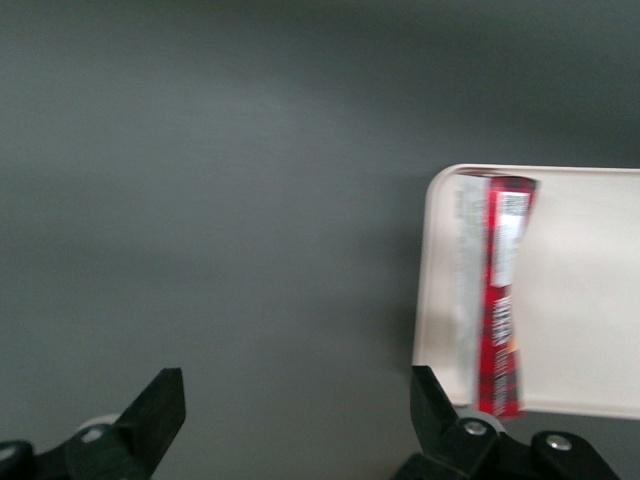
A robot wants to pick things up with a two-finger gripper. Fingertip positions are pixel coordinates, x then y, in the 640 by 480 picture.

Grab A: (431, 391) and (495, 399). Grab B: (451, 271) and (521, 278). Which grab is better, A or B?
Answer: B

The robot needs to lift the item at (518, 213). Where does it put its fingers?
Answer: [[459, 296], [511, 295]]

